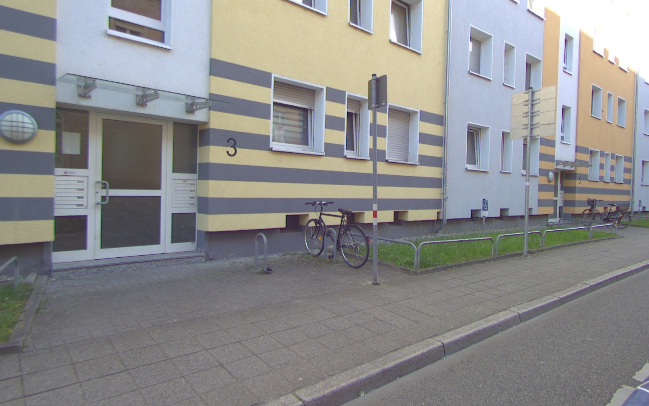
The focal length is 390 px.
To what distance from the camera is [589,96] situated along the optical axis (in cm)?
1659

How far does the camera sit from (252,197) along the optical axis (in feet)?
23.3

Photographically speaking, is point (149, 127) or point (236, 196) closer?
point (236, 196)

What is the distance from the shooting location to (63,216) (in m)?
5.68

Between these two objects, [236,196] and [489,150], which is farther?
[489,150]

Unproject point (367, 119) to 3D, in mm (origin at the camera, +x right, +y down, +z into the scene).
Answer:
(980, -1837, 8986)

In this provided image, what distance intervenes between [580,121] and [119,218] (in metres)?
17.5

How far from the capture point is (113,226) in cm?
607

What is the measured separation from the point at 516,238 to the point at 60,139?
32.2 feet

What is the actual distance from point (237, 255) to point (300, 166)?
2018 millimetres

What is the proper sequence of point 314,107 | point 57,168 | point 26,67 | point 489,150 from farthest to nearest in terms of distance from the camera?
1. point 489,150
2. point 314,107
3. point 57,168
4. point 26,67

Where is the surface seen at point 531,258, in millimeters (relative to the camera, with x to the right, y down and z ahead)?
(4177, 1082, 7916)

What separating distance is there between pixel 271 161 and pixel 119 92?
2681 mm

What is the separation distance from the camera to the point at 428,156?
1039cm

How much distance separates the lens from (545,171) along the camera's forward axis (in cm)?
1438

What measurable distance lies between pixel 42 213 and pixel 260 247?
3.41 meters

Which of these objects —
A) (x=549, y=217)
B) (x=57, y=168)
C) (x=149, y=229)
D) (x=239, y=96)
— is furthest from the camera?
(x=549, y=217)

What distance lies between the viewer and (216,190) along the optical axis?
6.67 m

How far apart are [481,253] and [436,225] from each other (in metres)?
3.05

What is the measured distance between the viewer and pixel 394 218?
9.62 meters

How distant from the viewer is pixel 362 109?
357 inches

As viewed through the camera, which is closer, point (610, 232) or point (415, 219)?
point (415, 219)

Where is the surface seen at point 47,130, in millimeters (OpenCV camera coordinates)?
(-3561, -896, 5125)
